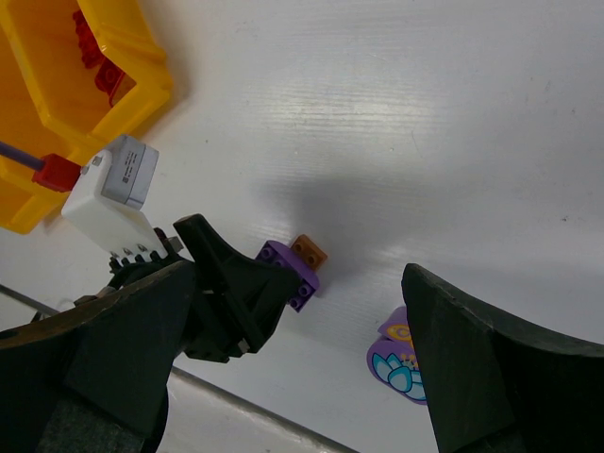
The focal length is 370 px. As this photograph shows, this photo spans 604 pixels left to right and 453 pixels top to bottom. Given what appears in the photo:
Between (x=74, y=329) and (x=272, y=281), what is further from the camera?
(x=272, y=281)

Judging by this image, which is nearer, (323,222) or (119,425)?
(119,425)

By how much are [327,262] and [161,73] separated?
10.21 inches

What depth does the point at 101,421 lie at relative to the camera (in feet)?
0.282

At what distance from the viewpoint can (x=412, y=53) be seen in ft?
0.909

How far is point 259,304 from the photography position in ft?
0.867

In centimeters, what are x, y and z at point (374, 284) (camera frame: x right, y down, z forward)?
(5.6, 5.2, 32.1)

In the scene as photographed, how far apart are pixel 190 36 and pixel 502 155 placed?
31.5 centimetres

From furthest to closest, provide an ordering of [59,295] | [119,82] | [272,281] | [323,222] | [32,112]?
[59,295] → [32,112] → [119,82] → [323,222] → [272,281]

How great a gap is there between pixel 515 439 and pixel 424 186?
23.5 centimetres

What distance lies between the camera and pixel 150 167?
0.727 feet

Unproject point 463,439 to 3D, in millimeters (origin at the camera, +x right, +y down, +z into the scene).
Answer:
(37, 52, 88)

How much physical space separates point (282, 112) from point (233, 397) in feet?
1.048

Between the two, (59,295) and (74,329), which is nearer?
(74,329)

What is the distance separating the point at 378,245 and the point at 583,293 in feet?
0.479

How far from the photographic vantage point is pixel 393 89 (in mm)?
288

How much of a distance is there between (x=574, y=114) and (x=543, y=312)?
0.448ft

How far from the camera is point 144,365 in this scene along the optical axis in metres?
0.108

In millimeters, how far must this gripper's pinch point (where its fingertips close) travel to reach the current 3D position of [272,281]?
133

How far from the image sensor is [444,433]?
101mm

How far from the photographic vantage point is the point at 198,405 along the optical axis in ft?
1.480

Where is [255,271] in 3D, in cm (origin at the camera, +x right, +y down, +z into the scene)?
(-3.8, 3.3, 26.0)

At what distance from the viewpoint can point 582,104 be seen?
0.767 feet

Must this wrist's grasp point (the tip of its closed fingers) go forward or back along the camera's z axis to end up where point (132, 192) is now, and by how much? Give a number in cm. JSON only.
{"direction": "forward", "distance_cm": 6.4}

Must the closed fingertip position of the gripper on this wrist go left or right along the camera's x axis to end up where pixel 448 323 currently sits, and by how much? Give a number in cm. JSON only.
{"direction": "right", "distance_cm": 4.2}

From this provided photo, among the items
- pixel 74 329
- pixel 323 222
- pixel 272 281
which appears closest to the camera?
pixel 74 329

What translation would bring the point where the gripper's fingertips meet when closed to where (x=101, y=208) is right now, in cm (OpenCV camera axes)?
(-10.8, -2.7, 5.1)
